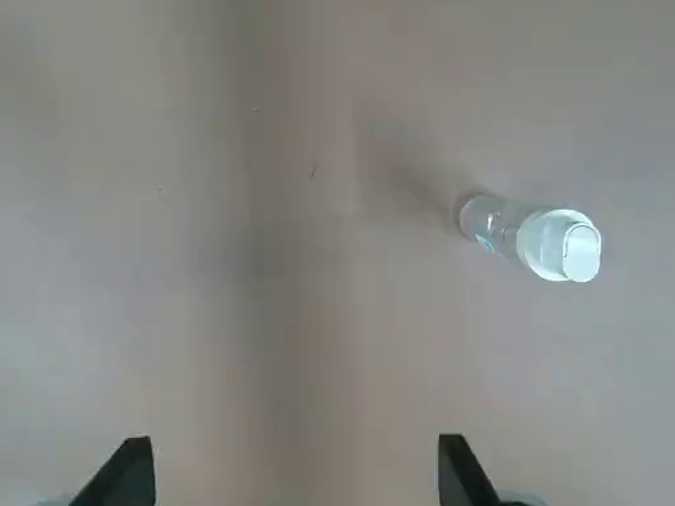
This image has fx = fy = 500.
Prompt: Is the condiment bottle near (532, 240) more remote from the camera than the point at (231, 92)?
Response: no

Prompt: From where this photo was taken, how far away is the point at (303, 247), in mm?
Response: 636 millimetres

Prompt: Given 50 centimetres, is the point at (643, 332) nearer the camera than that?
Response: no

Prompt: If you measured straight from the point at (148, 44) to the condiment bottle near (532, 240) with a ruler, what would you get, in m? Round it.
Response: 0.49 metres

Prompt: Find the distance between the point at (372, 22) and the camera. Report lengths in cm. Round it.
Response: 59 centimetres

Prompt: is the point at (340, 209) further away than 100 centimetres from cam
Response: no

